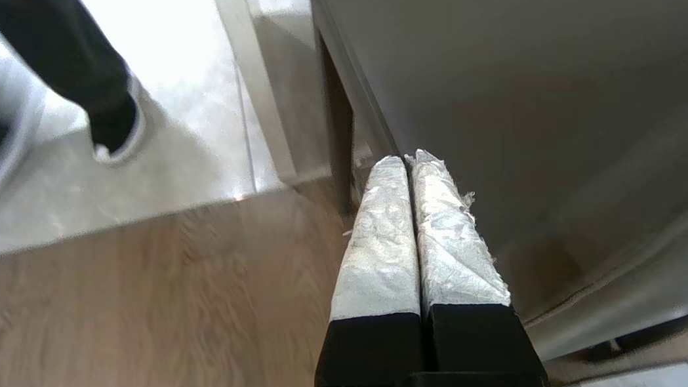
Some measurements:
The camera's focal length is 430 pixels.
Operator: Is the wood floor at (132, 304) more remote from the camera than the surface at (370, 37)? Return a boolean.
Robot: true
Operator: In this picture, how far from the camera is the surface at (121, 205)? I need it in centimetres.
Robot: I'd estimate 98.1 cm.
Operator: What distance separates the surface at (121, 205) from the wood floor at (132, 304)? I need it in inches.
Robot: About 9.4 in.
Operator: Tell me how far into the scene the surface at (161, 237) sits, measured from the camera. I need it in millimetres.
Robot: The surface at (161, 237) sits about 939 mm away.
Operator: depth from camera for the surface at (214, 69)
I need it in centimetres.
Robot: It's 118.4 cm away.
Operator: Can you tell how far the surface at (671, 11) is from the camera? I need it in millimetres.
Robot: Roughly 385 mm.
